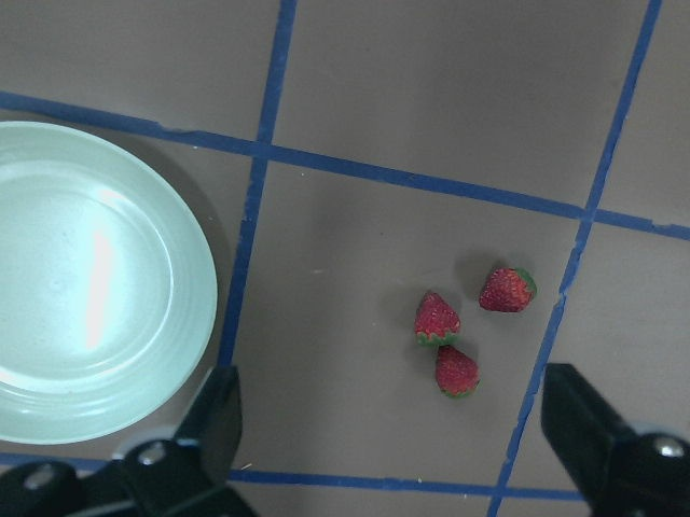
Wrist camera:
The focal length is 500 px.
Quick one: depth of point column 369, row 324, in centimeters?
Approximately 35.9 cm

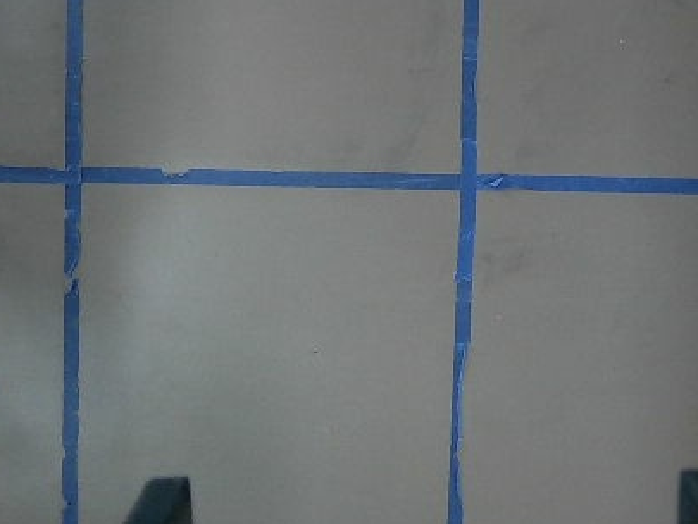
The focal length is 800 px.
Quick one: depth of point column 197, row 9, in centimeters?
Approximately 48.3 cm

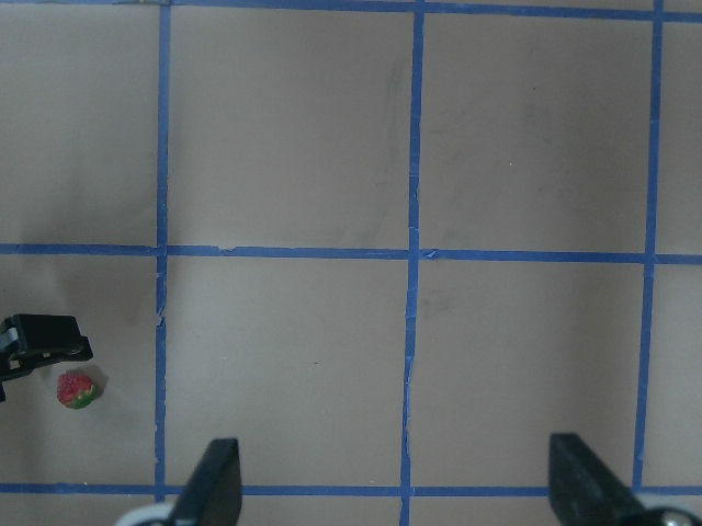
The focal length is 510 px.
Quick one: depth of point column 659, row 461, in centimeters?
Approximately 51.4 cm

